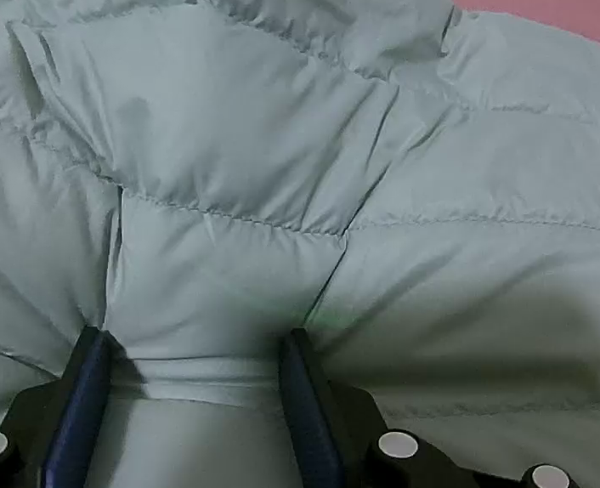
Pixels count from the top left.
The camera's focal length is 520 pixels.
> Of the spot at pixel column 572, row 207 and the spot at pixel column 531, row 83, which lies nearer to the camera?
the spot at pixel column 572, row 207
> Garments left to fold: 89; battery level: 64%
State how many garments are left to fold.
There are 89 garments left to fold.
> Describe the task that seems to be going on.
The gripper seems to be handling or folding a padded fabric item.
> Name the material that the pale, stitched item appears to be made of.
Smooth, padded synthetic fabric
> Could you check if the jacket at column 239, row 113 is closer to the camera than 10 inches? Reply YES or NO.
YES
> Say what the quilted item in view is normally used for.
Probably keeping someone warm
